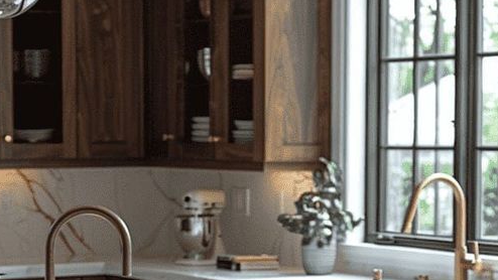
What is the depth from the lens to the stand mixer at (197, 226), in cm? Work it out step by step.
Edges: (204, 189), (192, 261)
True size parallel to the image plane ≈ 32.6 cm
Size in pixels = √((204 − 192)² + (261 − 189)²) = 73 px
Focal length ≈ 1550 px
Depth = focal length × true size / size in pixels = 1550 × 32.6 / 73 = 692.2 cm
